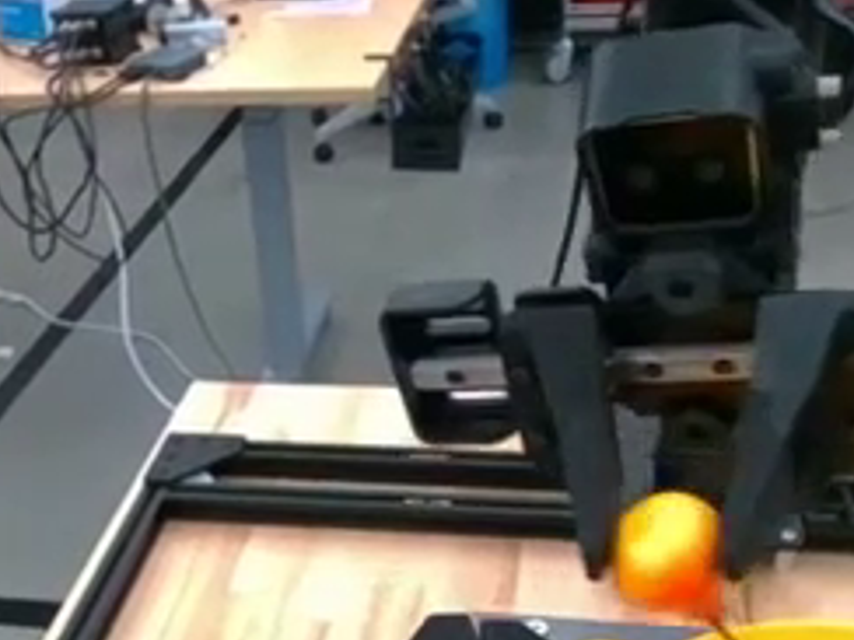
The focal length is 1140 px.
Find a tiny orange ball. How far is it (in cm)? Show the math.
Pixel: (666, 529)
Edges: (668, 491), (668, 613)
Span in pixels = 613 - 491 = 122 px
True span ≈ 3.0 cm
Distance from the camera = focal length · true span / span in pixels = 1140 · 3.0 / 122 = 28.0 cm
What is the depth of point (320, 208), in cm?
340.7
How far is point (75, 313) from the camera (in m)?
2.955
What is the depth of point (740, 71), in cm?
29.1
